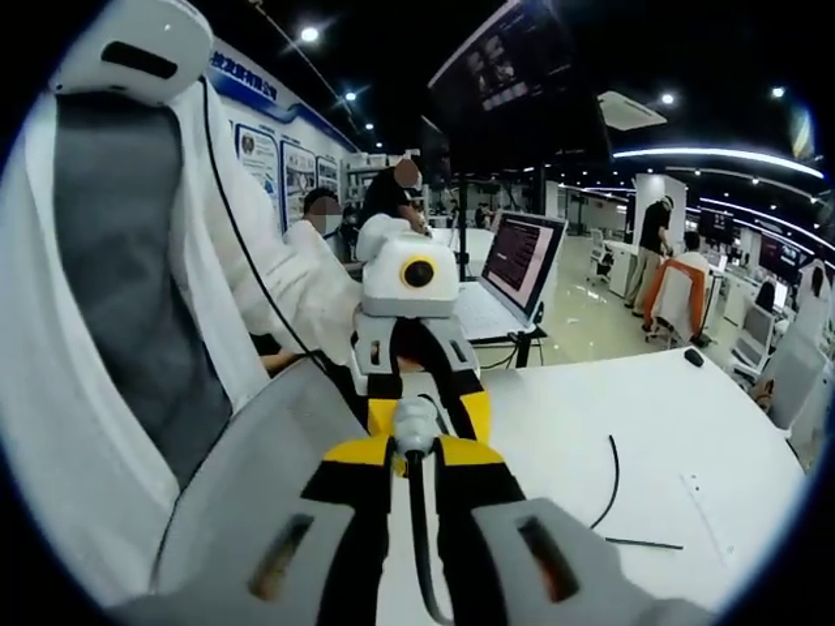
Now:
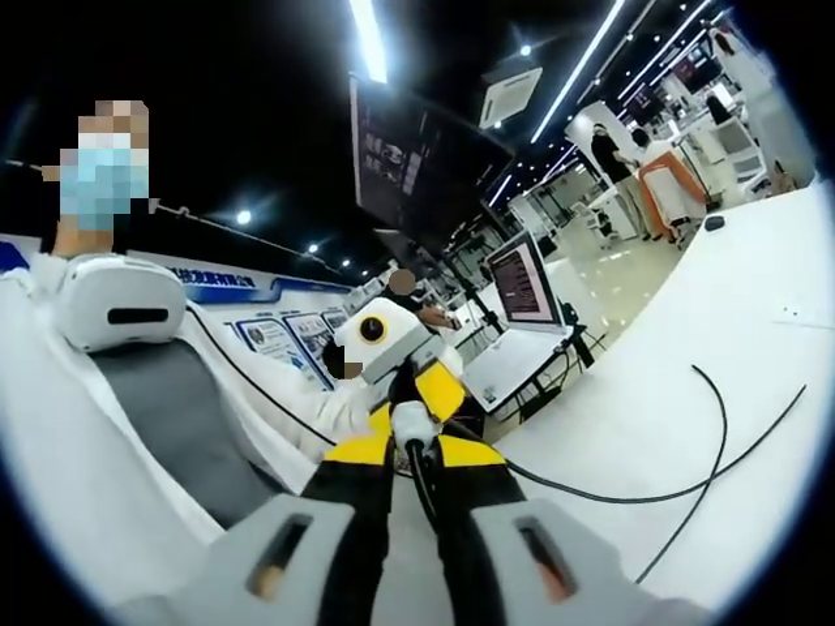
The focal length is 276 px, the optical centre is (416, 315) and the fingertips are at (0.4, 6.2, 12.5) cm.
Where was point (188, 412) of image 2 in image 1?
[131, 200]
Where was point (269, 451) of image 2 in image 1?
[198, 280]
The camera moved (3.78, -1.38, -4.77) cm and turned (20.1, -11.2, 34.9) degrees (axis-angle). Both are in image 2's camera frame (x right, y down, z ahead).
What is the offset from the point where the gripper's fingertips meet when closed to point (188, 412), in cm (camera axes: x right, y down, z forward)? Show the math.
In image 1: (131, 200)
Lens distortion: too large to triangulate
Depth ≈ 20.2 cm
Right of the camera ≈ -23.9 cm
Down from the camera ≈ 10.3 cm
From the fingertips = (right, down, depth) − fingertips = (-23.9, 10.3, 20.2) − (0.4, 6.2, 12.5) = (-24.3, 4.1, 7.7) cm
If I closed now, would that point be between the fingertips? no
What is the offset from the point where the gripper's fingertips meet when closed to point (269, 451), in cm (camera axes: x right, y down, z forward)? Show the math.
In image 1: (198, 280)
Lens distortion: too large to triangulate
Depth ≈ 26.9 cm
Right of the camera ≈ -17.7 cm
Down from the camera ≈ 16.5 cm
From the fingertips = (right, down, depth) − fingertips = (-17.7, 16.5, 26.9) − (0.4, 6.2, 12.5) = (-18.1, 10.3, 14.4) cm
If I closed now, would that point be between the fingertips? no
